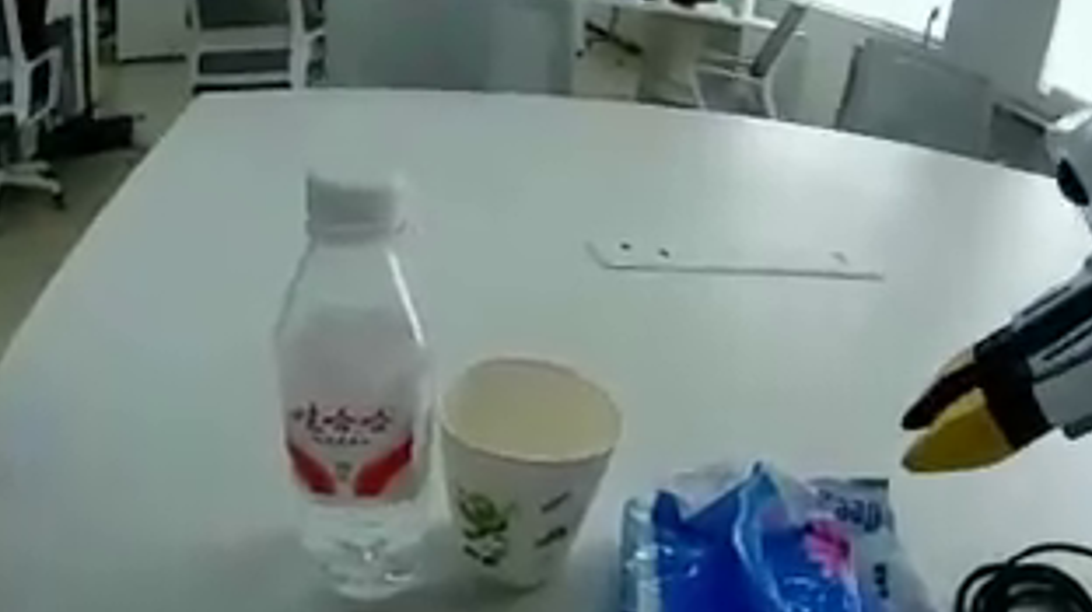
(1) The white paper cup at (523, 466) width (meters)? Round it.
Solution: Around 0.06m across.
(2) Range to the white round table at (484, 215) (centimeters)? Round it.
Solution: 65cm, roughly.
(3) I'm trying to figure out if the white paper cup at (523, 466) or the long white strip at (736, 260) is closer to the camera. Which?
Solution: the white paper cup
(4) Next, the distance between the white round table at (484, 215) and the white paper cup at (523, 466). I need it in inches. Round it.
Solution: Estimated: 17in.
